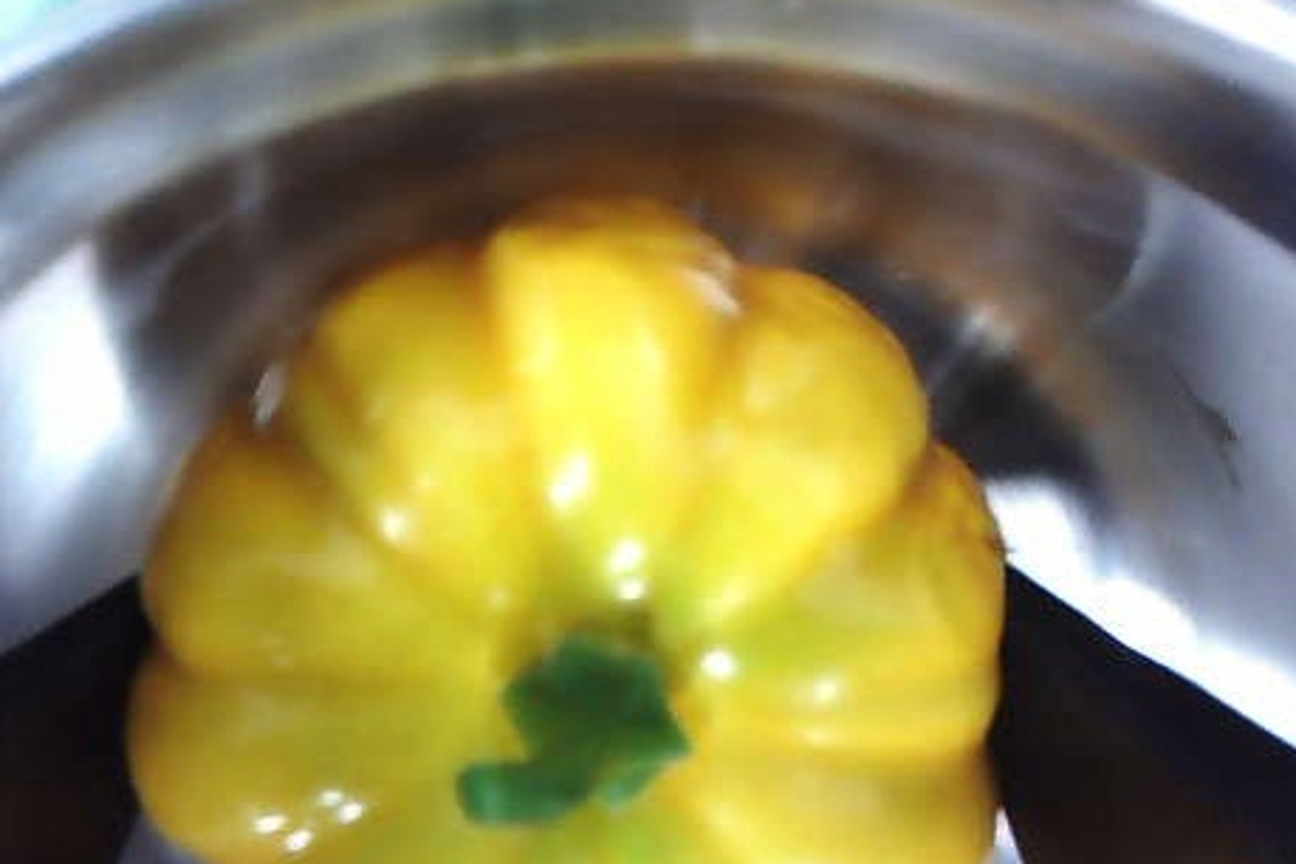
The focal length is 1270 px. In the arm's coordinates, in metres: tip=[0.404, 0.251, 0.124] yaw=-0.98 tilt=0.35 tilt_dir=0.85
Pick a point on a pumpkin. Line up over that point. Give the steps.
Pumpkin: pixel (571, 588)
Spot straight below the gripper: (574, 606)
Gap right in the image: about 0.003 m
Gap up in the image: about 0.009 m
Image right, in the arm's axes = (cos(yaw), sin(yaw)) = (cos(-0.98), sin(-0.98)) = (0.557, -0.830)
Image up, in the arm's axes = (-sin(yaw), cos(yaw)) = (0.830, 0.557)
Move = gap right * image right + gap up * image up = 0.003 * (0.557, -0.830) + 0.009 * (0.830, 0.557) = (0.009, 0.003) m
Goal = tip + move = (0.404, 0.251) + (0.009, 0.003) = (0.413, 0.254) m
Length of the move = sqrt(0.009^2 + 0.003^2) = 0.009 m
Lined up to begin with (within 0.02 m)? 0.009 < 0.02, so yes
